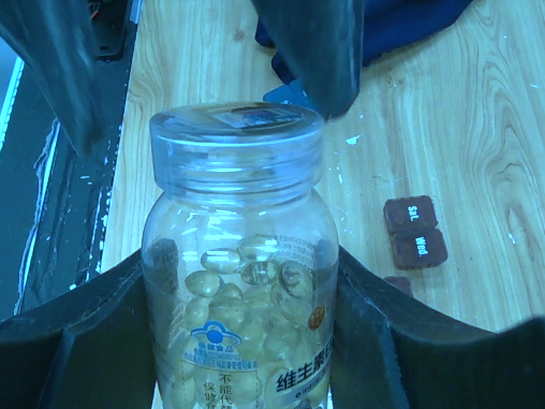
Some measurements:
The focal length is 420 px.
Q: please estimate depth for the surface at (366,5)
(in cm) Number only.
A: 37.6
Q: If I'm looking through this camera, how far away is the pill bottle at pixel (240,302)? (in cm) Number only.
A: 8.7
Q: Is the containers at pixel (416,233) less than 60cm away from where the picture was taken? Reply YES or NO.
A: YES
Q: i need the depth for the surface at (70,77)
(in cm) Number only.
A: 7.8
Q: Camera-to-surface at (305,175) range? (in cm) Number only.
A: 8.8
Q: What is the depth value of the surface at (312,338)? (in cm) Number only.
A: 9.6
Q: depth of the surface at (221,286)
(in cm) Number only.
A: 8.6
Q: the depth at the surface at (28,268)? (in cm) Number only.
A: 35.6
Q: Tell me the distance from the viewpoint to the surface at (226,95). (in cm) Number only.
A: 41.9
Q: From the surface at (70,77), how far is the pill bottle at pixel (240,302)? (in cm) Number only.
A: 5.6
